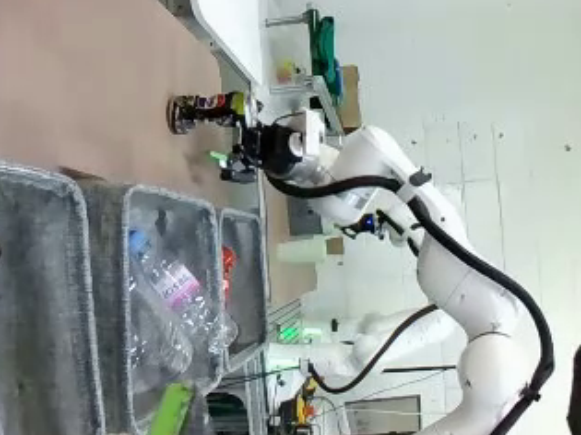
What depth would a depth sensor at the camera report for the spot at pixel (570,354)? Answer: About 3475 mm.
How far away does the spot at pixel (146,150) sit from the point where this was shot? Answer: The spot at pixel (146,150) sits about 873 mm away.
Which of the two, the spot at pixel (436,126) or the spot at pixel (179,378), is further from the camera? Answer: Farther: the spot at pixel (436,126)
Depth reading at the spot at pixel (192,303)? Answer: 774 mm or so.
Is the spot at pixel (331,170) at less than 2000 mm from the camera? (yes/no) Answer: yes
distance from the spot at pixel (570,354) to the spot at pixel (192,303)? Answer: ~3254 mm
